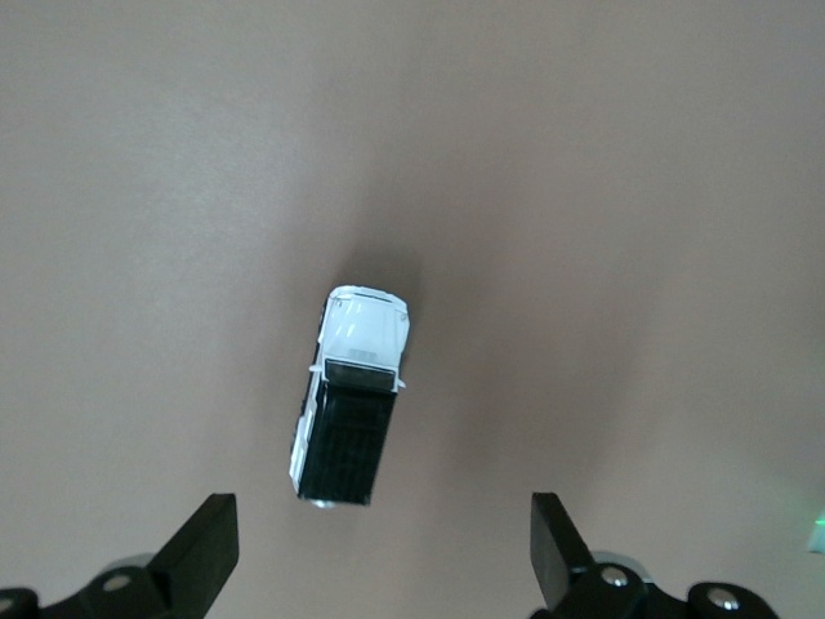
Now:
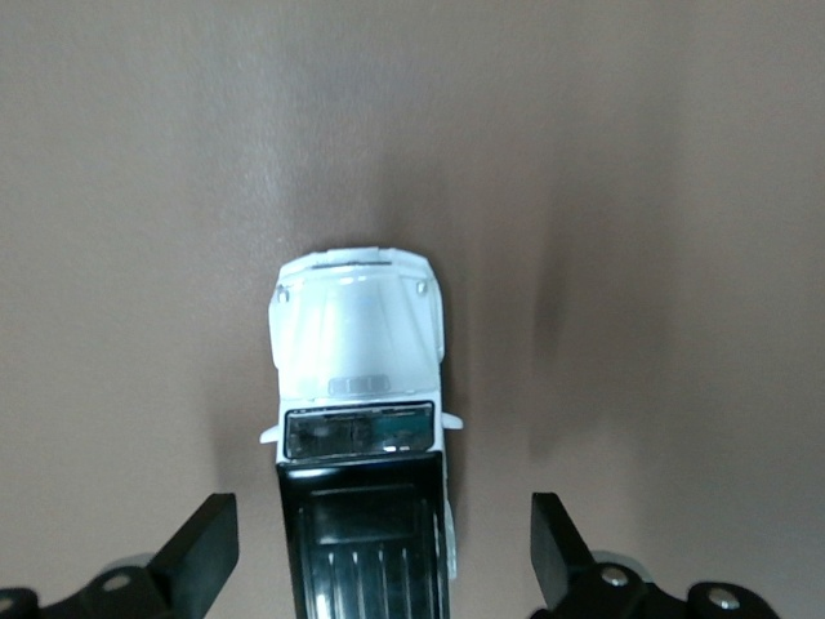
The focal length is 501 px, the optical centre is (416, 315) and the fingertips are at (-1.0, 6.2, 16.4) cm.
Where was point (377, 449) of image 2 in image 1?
[367, 384]
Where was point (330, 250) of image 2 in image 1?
[363, 287]
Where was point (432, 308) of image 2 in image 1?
[404, 328]
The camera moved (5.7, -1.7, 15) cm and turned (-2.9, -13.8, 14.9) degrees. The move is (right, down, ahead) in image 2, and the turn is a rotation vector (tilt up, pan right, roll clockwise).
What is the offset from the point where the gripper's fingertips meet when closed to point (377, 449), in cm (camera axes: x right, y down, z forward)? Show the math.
In image 1: (367, 384)
Lens distortion: small
With the camera's turn undone = (367, 384) rotated by (2.9, 13.8, -14.9) degrees = (503, 354)
Disparity in x = 503 - 377 = 126 px
Pixels from centre = 503 - 416 = 87 px
Depth = (focal length × move right - pixels from centre × move ahead) / disparity = (501 × 5.7 - 87 × 15) / 126 = (2855.7 - 1305) / 126 = 1550.7 / 126 = 12.3 cm
Right of the camera = (x - centre x) × depth / focal length = (377 - 416) × 12.3 / 501 = -1.0 cm
Down from the camera = (y - centre y) × depth / focal length = (449 - 315) × 12.3 / 501 = 3.3 cm
From the fingertips = (right, down, depth) - fingertips = (-1.0, 3.3, 12.3) - (-1.0, 6.2, 16.4) = (0.0, -2.9, -4.1) cm
Between the fingers? no
